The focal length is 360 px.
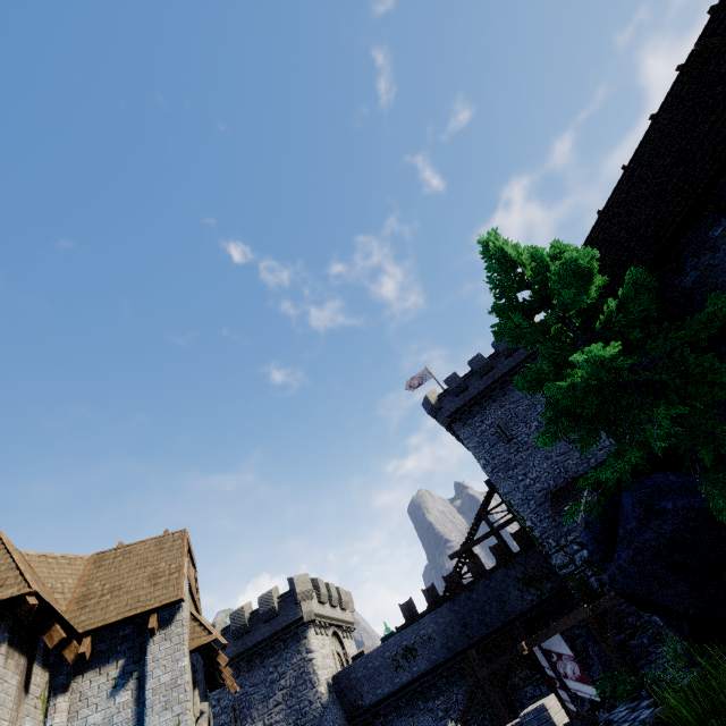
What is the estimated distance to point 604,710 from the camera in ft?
65.1

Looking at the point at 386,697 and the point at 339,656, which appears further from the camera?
the point at 339,656

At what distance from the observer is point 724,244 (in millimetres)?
7902

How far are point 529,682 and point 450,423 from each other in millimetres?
16477

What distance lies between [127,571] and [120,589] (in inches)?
33.5

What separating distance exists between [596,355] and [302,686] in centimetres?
3048

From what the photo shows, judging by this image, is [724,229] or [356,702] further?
[356,702]

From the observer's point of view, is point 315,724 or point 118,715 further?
point 315,724

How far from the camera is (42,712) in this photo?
27.7 ft

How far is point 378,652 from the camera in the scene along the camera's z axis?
84.3ft

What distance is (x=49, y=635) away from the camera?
27.4ft

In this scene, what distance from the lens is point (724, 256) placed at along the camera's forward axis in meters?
7.93

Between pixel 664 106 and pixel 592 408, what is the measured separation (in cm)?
904

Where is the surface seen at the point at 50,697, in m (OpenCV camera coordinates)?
(-7.51, 8.03, 8.73)

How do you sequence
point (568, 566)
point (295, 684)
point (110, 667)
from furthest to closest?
point (295, 684)
point (568, 566)
point (110, 667)

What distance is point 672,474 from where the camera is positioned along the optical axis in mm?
6531

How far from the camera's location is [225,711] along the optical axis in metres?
25.7

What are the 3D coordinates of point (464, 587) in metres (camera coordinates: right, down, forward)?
(7.30, 16.10, 26.09)

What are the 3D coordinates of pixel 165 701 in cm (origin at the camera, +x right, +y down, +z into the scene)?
(-494, 845, 905)

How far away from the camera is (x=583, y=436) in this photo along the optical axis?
8.37 m

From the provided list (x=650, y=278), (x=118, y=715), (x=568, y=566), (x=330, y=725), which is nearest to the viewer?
(x=650, y=278)

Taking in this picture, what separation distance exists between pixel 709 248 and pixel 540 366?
15.2ft

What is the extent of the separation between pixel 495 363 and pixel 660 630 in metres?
18.1
